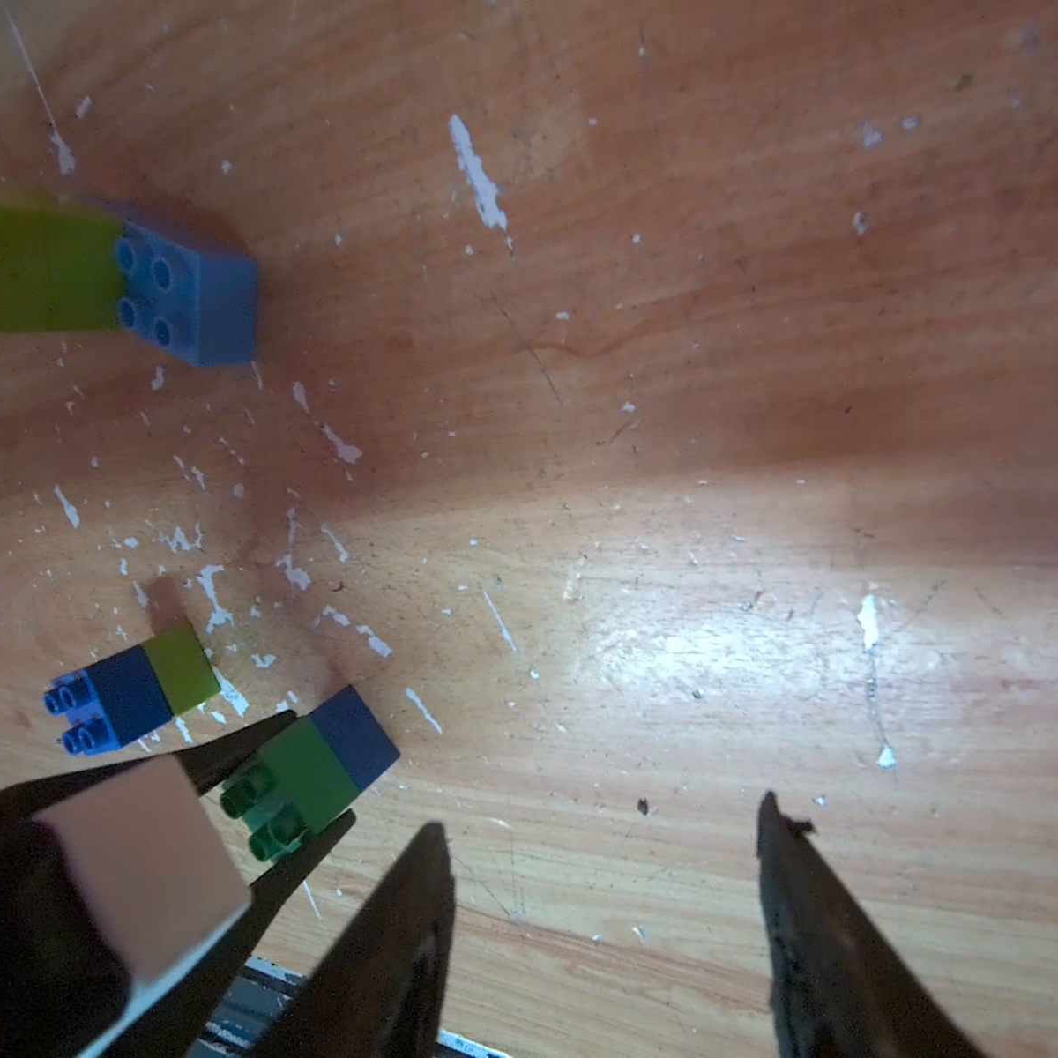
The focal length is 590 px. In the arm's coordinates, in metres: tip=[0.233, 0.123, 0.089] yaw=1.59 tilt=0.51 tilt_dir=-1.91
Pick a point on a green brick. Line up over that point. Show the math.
Green brick: pixel (3, 258)
Going straight down, the gripper lands at: (743, 638)
Error right in the image ≈ -0.203 m
Error up in the image ≈ 0.091 m
Image right, in the arm's axes = (cos(yaw), sin(yaw)) = (cos(1.59), sin(1.59)) = (-0.019, 1.000)
Image up, in the arm's axes = (-sin(yaw), cos(yaw)) = (-1.000, -0.019)
Move = error right × image right + error up × image up = -0.203 × (-0.019, 1.000) + 0.091 × (-1.000, -0.019) = (-0.087, -0.205) m
New position = tip + move = (0.233, 0.123) + (-0.087, -0.205) = (0.146, -0.082) m
Distance to move = √((-0.087)² + (-0.205)²) = 0.223 m
Lined up to begin with (within 0.02 m)? 0.223 ≥ 0.02, so no
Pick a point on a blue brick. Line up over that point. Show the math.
Blue brick: pixel (345, 721)
Going straight down, the gripper lands at: (743, 638)
Error right in the image ≈ -0.154 m
Error up in the image ≈ -0.068 m
Image right, in the arm's axes = (cos(yaw), sin(yaw)) = (cos(1.59), sin(1.59)) = (-0.019, 1.000)
Image up, in the arm's axes = (-sin(yaw), cos(yaw)) = (-1.000, -0.019)
Move = error right × image right + error up × image up = -0.154 × (-0.019, 1.000) + (-0.068) × (-1.000, -0.019) = (0.071, -0.153) m
New position = tip + move = (0.233, 0.123) + (0.071, -0.153) = (0.304, -0.030) m
Distance to move = √(0.071² + (-0.153)²) = 0.169 m
Lined up to begin with (within 0.02 m)? 0.169 ≥ 0.02, so no
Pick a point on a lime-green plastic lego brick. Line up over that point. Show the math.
Lime-green plastic lego brick: pixel (175, 651)
Going straight down, the gripper lands at: (743, 638)
Error right in the image ≈ -0.255 m
Error up in the image ≈ -0.060 m
Image right, in the arm's axes = (cos(yaw), sin(yaw)) = (cos(1.59), sin(1.59)) = (-0.019, 1.000)
Image up, in the arm's axes = (-sin(yaw), cos(yaw)) = (-1.000, -0.019)
Move = error right × image right + error up × image up = -0.255 × (-0.019, 1.000) + (-0.060) × (-1.000, -0.019) = (0.065, -0.254) m
New position = tip + move = (0.233, 0.123) + (0.065, -0.254) = (0.298, -0.131) m
Distance to move = √(0.065² + (-0.254)²) = 0.262 m
Lined up to begin with (within 0.02 m)? 0.262 ≥ 0.02, so no
